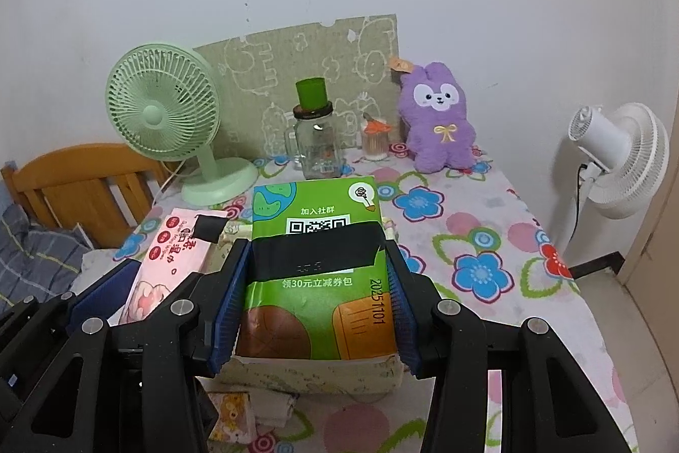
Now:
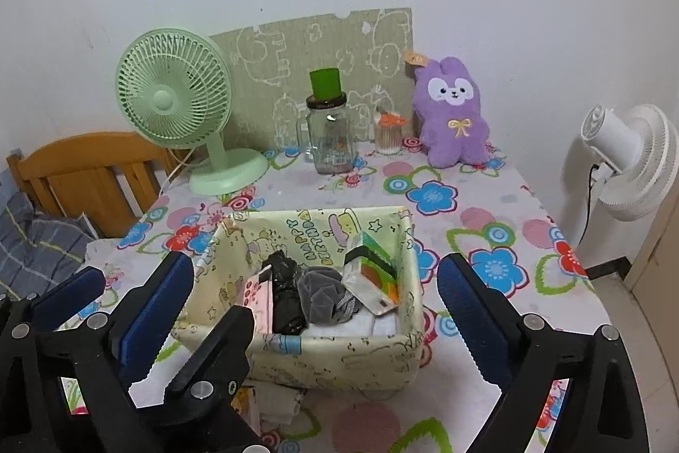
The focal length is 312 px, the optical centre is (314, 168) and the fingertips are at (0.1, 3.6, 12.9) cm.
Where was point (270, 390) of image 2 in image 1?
[264, 395]
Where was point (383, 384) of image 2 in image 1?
[370, 388]
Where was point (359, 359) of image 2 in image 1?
[345, 365]
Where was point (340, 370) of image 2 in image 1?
[328, 376]
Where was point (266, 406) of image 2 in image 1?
[260, 410]
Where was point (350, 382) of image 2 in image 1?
[339, 386]
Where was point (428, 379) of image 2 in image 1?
[415, 382]
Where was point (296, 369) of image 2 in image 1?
[287, 375]
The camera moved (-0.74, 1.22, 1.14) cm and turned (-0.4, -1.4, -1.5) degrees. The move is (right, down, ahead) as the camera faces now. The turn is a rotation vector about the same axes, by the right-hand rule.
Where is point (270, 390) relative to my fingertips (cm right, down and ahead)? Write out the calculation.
Same point in image 1: (264, 395)
Lens distortion: too large to triangulate
Depth ≈ 22.4 cm
Right of the camera ≈ -3.9 cm
Down from the camera ≈ 19.7 cm
Offset = (right, down, depth) - fingertips = (-3.9, 19.7, 22.4) - (0.1, 3.6, 12.9) = (-4.0, 16.1, 9.5) cm
If I closed now, would that point be between the fingertips? no
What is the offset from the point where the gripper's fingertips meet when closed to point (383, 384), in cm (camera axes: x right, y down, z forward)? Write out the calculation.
Same point in image 1: (370, 388)
Lens distortion: too large to triangulate
Depth ≈ 20.8 cm
Right of the camera ≈ 5.7 cm
Down from the camera ≈ 17.8 cm
Offset = (right, down, depth) - fingertips = (5.7, 17.8, 20.8) - (0.1, 3.6, 12.9) = (5.6, 14.2, 7.9) cm
If I closed now, would that point be between the fingertips? no
